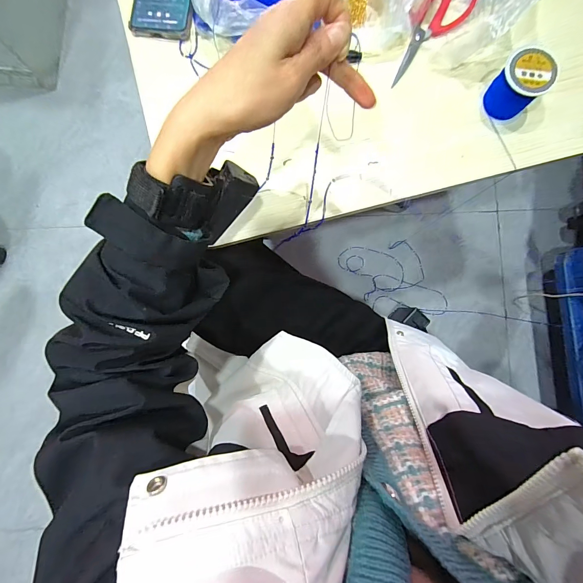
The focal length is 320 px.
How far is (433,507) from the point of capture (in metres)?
0.222

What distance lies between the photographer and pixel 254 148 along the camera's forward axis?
0.397m

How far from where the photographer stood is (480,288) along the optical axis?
869 millimetres

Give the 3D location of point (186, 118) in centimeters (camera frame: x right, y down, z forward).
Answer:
(-6.5, -10.6, 19.9)

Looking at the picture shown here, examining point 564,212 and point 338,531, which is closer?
point 338,531

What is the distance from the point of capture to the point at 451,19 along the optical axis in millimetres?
403

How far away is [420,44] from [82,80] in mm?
932

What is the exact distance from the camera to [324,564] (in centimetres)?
16.7

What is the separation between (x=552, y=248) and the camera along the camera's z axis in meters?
0.872

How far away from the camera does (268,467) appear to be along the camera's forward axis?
0.678 feet

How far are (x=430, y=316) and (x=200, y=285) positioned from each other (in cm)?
75.1

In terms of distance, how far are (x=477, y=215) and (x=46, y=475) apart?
1.005m

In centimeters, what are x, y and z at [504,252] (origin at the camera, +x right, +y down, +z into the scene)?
(57.5, -10.6, 87.1)

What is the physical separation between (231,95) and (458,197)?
2.809 feet

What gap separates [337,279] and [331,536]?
2.397 feet

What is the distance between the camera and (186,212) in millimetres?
230

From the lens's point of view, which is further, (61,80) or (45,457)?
(61,80)

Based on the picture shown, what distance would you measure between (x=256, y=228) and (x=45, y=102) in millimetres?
923

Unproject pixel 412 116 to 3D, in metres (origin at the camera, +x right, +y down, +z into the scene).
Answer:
(0.150, -0.216, 0.400)

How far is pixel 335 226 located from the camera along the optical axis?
860 millimetres

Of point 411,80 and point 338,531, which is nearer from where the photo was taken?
point 338,531

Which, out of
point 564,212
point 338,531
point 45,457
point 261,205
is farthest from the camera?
point 564,212

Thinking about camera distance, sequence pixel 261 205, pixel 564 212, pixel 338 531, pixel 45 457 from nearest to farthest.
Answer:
pixel 338 531, pixel 45 457, pixel 261 205, pixel 564 212
